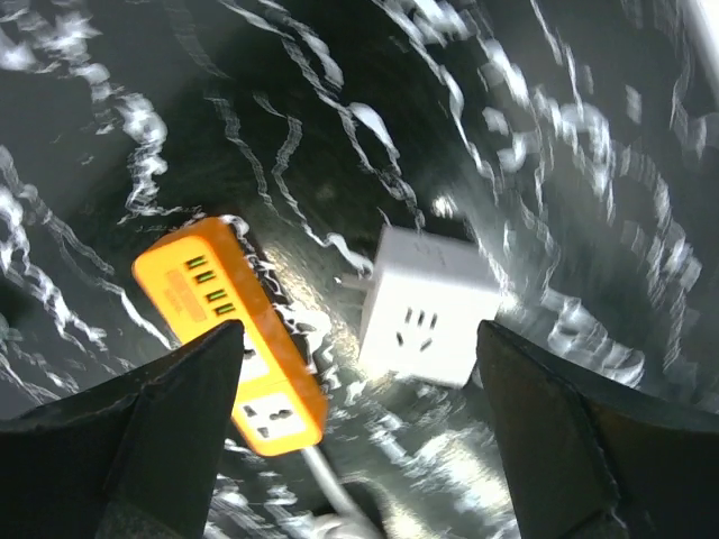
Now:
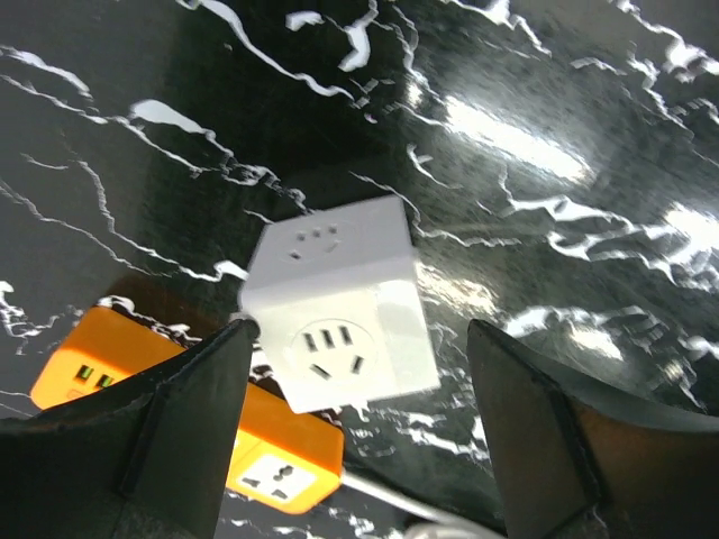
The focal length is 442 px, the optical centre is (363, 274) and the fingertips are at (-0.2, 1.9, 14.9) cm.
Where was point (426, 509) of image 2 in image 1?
[348, 500]
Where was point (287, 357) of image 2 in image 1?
[385, 318]
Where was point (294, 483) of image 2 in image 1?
[282, 427]
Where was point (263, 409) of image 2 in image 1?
[291, 360]
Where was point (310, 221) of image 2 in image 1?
[421, 238]
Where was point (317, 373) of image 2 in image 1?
[397, 338]
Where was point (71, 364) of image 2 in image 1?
[191, 250]
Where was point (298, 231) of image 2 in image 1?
[415, 242]
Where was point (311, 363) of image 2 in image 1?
[398, 329]
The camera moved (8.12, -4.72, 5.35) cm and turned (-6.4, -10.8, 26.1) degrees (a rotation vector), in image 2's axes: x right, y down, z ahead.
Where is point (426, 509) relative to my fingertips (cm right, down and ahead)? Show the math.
Same point in image 1: (348, 500)
Lens distortion: small
With the camera's turn undone = (348, 500) rotated by (6.4, 10.8, -26.1) degrees = (517, 414)
Parallax in y = 414 - 509 = -95 px
Pixels from centre = 414 - 274 = 140 px
Depth = (focal length * move down - pixels from centre * move ahead) / parallax = (442 * (-4.72) - 140 * 5.35) / (-95) = (-2086.24 - 749) / (-95) = -2835.24 / (-95) = 29.8 cm
Right of the camera ≈ 4.3 cm
Down from the camera ≈ 16.0 cm
Offset = (right, down, depth) - fingertips = (4.3, 16.0, 29.8) - (-0.2, 1.9, 14.9) = (4.5, 14.1, 14.9) cm
Between the fingers? no
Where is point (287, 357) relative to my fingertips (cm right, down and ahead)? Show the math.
Same point in image 1: (385, 318)
Lens distortion: small
With the camera's turn undone = (385, 318) rotated by (6.4, 10.8, -26.1) degrees = (474, 237)
Parallax in x = 474 - 287 = 187 px
Pixels from centre = 474 - 363 = 111 px
Depth = (focal length * move right - pixels from centre * move ahead) / parallax = (442 * 8.12 - 111 * 5.35) / 187 = (3589.04 - 593.85) / 187 = 2995.19 / 187 = 16.0 cm
Right of the camera = (x - centre x) * depth / focal length = (287 - 363) * 16.0 / 442 = -2.8 cm
Down from the camera = (y - centre y) * depth / focal length = (357 - 274) * 16.0 / 442 = 3.0 cm
Offset = (right, down, depth) - fingertips = (-2.8, 3.0, 16.0) - (-0.2, 1.9, 14.9) = (-2.6, 1.1, 1.1) cm
Between the fingers? maybe
